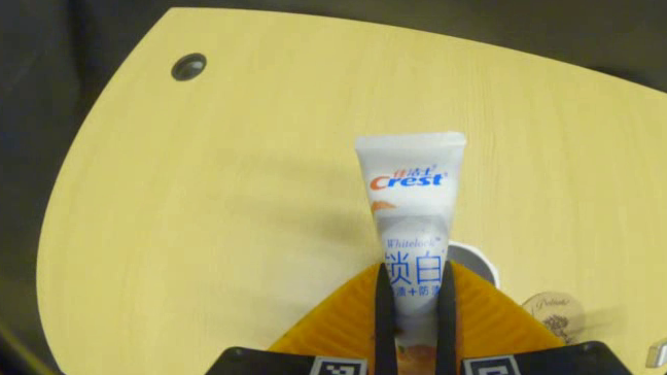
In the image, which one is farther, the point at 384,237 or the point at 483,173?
the point at 483,173

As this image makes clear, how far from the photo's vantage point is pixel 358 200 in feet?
1.157

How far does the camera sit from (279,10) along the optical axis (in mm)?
505

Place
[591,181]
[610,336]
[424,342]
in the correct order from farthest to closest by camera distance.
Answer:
[591,181]
[610,336]
[424,342]

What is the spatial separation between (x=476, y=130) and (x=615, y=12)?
1.120 ft

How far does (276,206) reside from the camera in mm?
353

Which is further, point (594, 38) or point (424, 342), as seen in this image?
point (594, 38)

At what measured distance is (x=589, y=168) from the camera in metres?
0.346

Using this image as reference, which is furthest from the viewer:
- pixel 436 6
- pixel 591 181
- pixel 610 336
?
pixel 436 6

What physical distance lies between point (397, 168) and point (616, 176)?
0.429 meters

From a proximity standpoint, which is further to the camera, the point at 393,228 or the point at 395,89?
the point at 395,89

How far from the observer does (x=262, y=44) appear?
0.457 meters

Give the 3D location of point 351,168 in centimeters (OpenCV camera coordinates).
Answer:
(2.0, -2.4, 36.8)

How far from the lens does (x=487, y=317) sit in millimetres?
99

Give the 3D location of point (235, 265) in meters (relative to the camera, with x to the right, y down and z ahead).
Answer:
(-0.106, 0.095, 0.327)

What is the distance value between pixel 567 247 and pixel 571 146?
16.9 cm

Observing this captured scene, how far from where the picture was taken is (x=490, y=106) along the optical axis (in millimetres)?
396

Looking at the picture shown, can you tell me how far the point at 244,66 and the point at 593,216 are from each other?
1.768 ft

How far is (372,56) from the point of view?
441 mm

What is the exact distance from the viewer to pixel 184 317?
30.3 cm

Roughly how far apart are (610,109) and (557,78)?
0.118 metres

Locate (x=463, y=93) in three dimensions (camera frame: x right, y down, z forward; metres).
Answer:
(0.179, -0.146, 0.407)

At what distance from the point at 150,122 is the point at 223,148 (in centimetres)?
13.4
